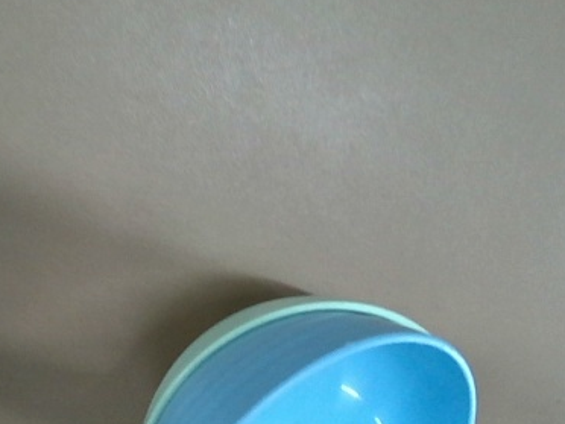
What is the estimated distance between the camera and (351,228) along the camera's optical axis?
0.849ft

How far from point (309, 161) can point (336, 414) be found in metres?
0.105

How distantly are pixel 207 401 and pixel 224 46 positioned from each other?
0.133m

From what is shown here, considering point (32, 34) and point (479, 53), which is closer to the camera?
point (32, 34)

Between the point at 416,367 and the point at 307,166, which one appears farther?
the point at 307,166

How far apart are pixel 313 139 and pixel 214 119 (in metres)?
0.042

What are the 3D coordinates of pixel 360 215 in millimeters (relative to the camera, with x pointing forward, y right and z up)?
(259, 33, -2)

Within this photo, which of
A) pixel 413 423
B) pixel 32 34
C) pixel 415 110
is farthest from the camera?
pixel 415 110

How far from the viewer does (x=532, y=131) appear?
27.9cm

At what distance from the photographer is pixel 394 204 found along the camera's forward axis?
263 mm

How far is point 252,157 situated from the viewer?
0.240 meters

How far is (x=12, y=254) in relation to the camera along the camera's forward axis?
0.216 m

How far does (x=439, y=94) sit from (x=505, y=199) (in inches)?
2.31

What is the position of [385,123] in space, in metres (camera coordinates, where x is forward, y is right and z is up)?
(0.256, 0.042, 0.036)

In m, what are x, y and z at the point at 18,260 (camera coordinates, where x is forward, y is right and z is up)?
(0.217, -0.102, -0.018)

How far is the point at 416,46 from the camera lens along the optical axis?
0.255 metres

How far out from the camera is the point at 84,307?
22.8 centimetres

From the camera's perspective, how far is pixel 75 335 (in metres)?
0.228

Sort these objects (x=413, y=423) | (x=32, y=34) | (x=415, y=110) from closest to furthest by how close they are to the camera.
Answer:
(x=32, y=34) < (x=413, y=423) < (x=415, y=110)

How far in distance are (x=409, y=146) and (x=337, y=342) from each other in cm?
11.4

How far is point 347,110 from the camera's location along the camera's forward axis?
0.820 ft

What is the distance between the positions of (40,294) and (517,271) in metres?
0.216

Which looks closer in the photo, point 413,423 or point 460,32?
point 413,423
